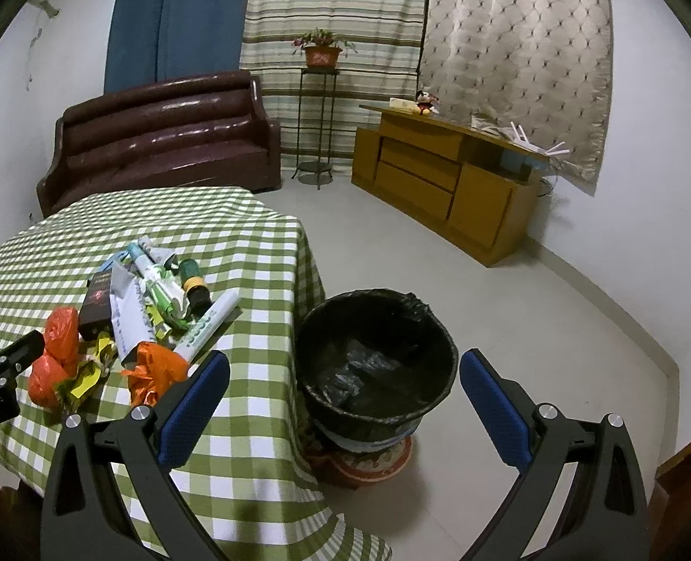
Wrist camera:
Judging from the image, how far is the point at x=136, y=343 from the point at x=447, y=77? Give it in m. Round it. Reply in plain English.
The direct distance between the point at x=136, y=343 and the point at x=447, y=77 works out to 2.3 metres.
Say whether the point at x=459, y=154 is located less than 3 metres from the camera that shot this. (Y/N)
Y
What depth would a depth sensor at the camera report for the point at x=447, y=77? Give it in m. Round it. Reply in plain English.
From the viewpoint of this photo, the point at x=447, y=77 is 1.6 metres away.
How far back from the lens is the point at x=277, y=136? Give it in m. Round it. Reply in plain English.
The camera depth at the point at x=277, y=136 is 1.7 metres.
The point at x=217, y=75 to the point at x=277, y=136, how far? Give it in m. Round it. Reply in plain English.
The 3D distance between the point at x=217, y=75 and the point at x=277, y=136 comes to 0.9 metres.
